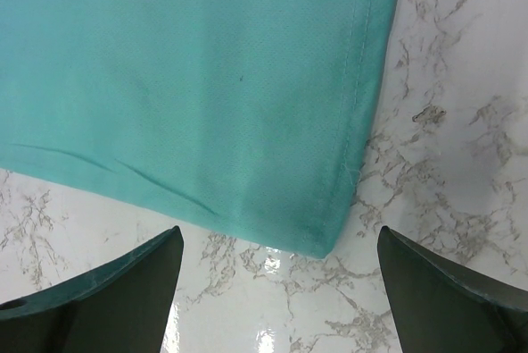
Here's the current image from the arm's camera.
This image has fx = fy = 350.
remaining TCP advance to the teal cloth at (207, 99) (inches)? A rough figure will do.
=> Approximately 3 inches.
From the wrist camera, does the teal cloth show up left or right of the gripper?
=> Left.
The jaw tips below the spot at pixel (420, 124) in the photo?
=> Yes.
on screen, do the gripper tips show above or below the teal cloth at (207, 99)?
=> Below.
